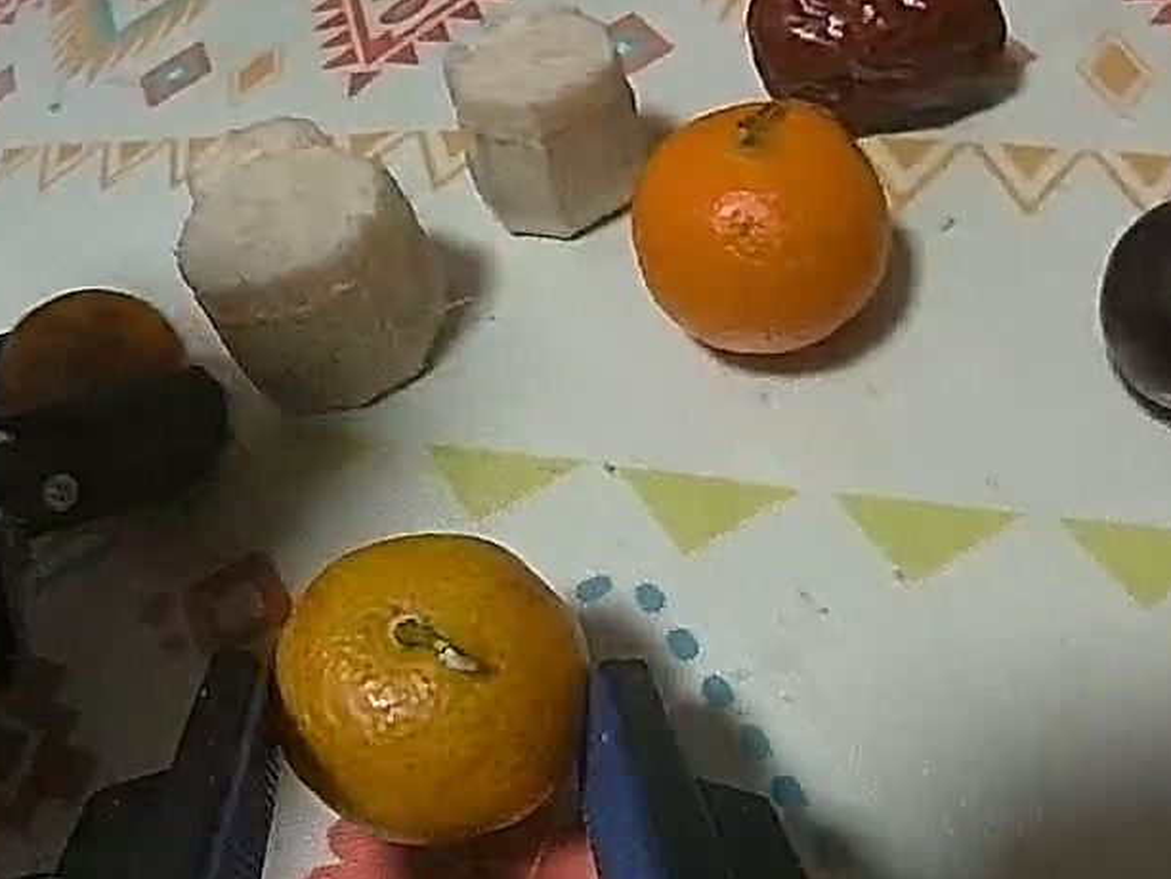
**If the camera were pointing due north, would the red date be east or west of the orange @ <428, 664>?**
East.

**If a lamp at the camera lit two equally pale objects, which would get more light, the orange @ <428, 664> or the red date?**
The orange.

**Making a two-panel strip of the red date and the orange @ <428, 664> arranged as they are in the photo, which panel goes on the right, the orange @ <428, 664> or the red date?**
The red date.

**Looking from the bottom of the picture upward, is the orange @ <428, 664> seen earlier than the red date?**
Yes.

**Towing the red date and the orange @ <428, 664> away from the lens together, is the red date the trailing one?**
No.

